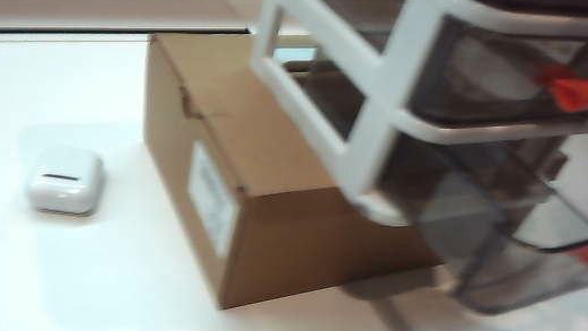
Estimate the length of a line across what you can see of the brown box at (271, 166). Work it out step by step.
Real size ≈ 18.9 cm
Edges: (209, 35), (328, 285)
Size in the image = √((328 - 209)² + (285 - 35)²) = 277 px
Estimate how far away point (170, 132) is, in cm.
34.1
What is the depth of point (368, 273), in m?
0.342
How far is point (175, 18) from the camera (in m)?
0.591
